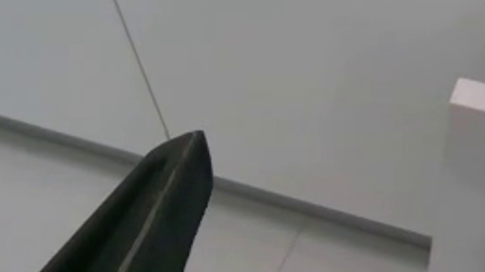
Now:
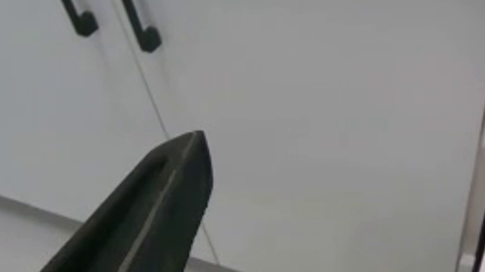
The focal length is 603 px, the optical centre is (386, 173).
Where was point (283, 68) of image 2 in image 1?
out of view
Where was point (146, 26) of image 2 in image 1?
out of view
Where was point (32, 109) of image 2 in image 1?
out of view
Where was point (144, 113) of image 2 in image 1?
out of view
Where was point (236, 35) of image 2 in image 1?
out of view
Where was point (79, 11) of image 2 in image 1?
out of view
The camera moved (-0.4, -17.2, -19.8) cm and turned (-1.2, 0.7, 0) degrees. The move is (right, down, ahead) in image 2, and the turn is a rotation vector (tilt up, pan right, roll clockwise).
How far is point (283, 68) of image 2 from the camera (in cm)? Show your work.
Match in image 1: out of view, so can't triangulate
Depth by eye ≈ 57.2 cm
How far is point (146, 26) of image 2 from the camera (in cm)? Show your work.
Match in image 1: out of view, so can't triangulate
Depth by eye ≈ 58.3 cm
